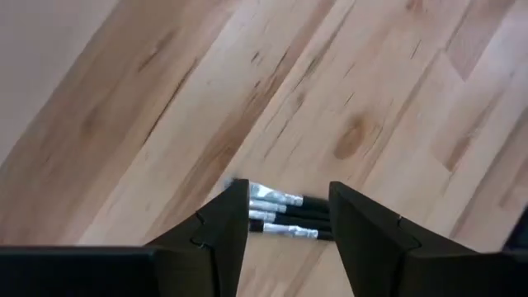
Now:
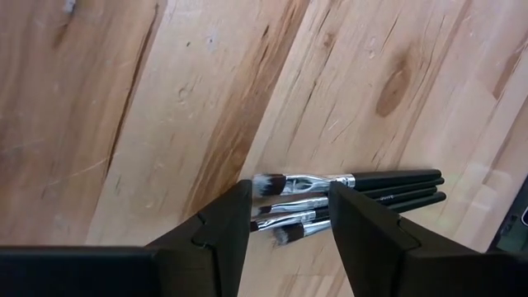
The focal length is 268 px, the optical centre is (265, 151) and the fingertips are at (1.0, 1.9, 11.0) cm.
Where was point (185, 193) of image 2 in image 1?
[185, 172]
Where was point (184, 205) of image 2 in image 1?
[183, 179]
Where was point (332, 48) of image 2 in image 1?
[302, 102]
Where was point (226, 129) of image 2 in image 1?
[221, 137]
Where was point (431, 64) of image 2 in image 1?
[383, 130]
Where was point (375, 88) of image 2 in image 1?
[334, 137]
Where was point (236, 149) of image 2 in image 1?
[224, 153]
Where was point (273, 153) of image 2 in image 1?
[251, 163]
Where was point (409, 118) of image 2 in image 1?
[364, 166]
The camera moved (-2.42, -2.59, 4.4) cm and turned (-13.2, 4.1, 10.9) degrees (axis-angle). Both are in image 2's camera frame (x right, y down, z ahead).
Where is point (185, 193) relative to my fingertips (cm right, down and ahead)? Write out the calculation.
Match in image 1: (185, 172)
Lens distortion: small
With the camera's turn undone = (185, 172) rotated by (13.2, -4.1, -10.9) degrees = (163, 127)
Parallax in y = 127 − 193 = -66 px
Pixels from centre = 127 − 151 = -24 px
Depth = (focal length × move down − pixels from centre × move ahead) ÷ parallax = (268 × (-2.59) − (-24) × 4.4) ÷ (-66) = (-694.12 − (-105.6)) ÷ (-66) = -588.52 ÷ (-66) = 8.9 cm
Right of the camera = (x − centre x) × depth ÷ focal length = (185 − 265) × 8.9 ÷ 268 = -2.7 cm
Down from the camera = (y − centre y) × depth ÷ focal length = (193 − 151) × 8.9 ÷ 268 = 1.4 cm
Offset = (right, down, depth) − fingertips = (-2.7, 1.4, 8.9) − (1.0, 1.9, 11.0) = (-3.7, -0.5, -2.1) cm
Would closing now pinch that exact spot? maybe
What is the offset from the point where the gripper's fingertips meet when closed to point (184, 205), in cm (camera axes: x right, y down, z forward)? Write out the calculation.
Match in image 1: (183, 179)
Lens distortion: small
With the camera's turn undone = (183, 179) rotated by (13.2, -4.1, -10.9) degrees = (163, 135)
Parallax in y = 135 − 205 = -70 px
Pixels from centre = 135 − 151 = -16 px
Depth = (focal length × move down − pixels from centre × move ahead) ÷ parallax = (268 × (-2.59) − (-16) × 4.4) ÷ (-70) = (-694.12 − (-70.4)) ÷ (-70) = -623.72 ÷ (-70) = 8.9 cm
Right of the camera = (x − centre x) × depth ÷ focal length = (184 − 265) × 8.9 ÷ 268 = -2.7 cm
Down from the camera = (y − centre y) × depth ÷ focal length = (205 − 151) × 8.9 ÷ 268 = 1.8 cm
Offset = (right, down, depth) − fingertips = (-2.7, 1.8, 8.9) − (1.0, 1.9, 11.0) = (-3.7, -0.1, -2.1) cm
Would closing now pinch that exact spot? maybe
